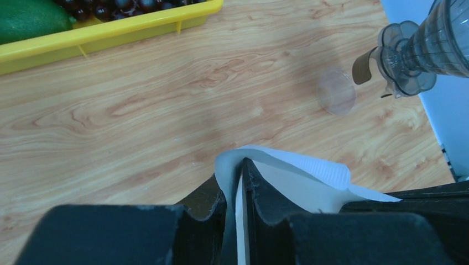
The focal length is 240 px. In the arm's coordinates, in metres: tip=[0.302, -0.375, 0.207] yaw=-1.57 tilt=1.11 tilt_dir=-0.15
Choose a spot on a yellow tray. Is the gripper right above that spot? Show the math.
Yellow tray: pixel (95, 36)
Where the gripper would land: (196, 172)
Offset right in the image ~ -0.126 m
Offset up in the image ~ 0.143 m
Image right, in the arm's axes = (cos(yaw), sin(yaw)) = (cos(-1.57), sin(-1.57)) = (0.001, -1.000)
Image up, in the arm's axes = (-sin(yaw), cos(yaw)) = (1.000, 0.001)
Move = offset right * image right + offset up * image up = -0.126 * (0.001, -1.000) + 0.143 * (1.000, 0.001) = (0.143, 0.126) m
Target = tip + move = (0.302, -0.375) + (0.143, 0.126) = (0.445, -0.249) m
Length of the move = sqrt(0.143**2 + 0.126**2) = 0.191 m
Lined up (within 0.02 m)? 0.191 >= 0.02, so no
